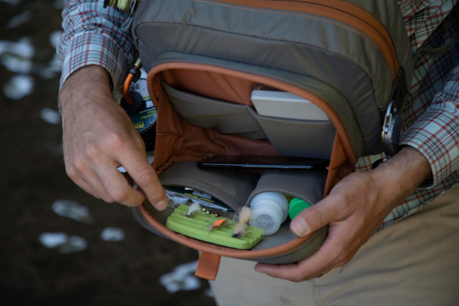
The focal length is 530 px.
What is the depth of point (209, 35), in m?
0.502
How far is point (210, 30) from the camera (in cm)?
50.0
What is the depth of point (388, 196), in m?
0.550
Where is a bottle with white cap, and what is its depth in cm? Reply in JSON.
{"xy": [269, 211], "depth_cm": 53.0}
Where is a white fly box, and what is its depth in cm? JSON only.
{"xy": [286, 106], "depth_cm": 50.4}
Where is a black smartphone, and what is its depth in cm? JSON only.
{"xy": [263, 162], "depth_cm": 59.0}
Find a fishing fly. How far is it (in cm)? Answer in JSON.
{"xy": [242, 222], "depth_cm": 54.3}
